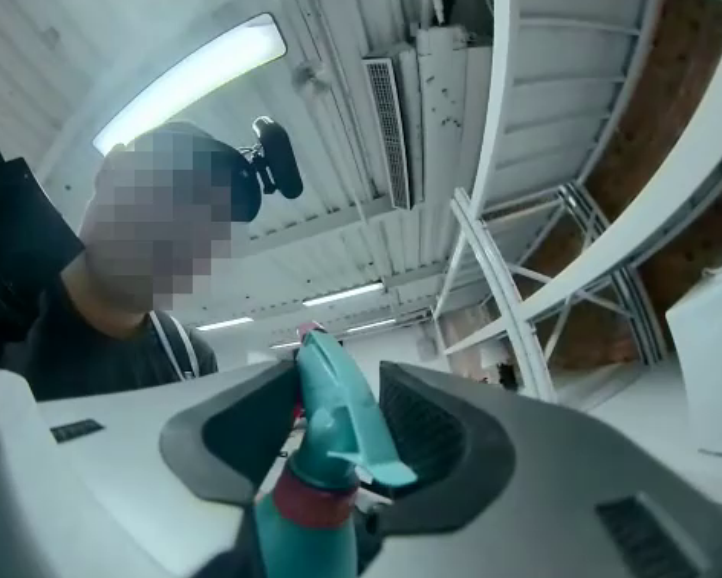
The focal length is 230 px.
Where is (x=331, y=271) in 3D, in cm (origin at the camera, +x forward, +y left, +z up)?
(353.2, 45.8, 26.6)

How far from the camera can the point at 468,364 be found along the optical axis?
2.268 m

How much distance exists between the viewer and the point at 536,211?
983 mm

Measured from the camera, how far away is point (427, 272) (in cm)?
407.2

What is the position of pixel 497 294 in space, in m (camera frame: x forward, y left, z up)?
(0.855, -0.535, -0.033)

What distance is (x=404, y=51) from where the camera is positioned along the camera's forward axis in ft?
2.615

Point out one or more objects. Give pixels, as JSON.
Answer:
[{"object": "pink collar", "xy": [314, 499]}]

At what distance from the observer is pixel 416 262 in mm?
3816

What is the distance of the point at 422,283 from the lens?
4.734 m

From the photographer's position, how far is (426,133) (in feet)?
4.055

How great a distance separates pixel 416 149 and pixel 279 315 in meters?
4.077

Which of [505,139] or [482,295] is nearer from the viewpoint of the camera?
[505,139]

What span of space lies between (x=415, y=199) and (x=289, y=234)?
4.273ft

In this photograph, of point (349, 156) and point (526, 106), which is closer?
point (526, 106)

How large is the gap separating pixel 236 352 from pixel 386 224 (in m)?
4.808

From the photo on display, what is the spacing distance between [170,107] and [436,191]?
1.929m

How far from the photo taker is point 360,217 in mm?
2146

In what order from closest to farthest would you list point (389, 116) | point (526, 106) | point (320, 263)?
point (526, 106) → point (389, 116) → point (320, 263)
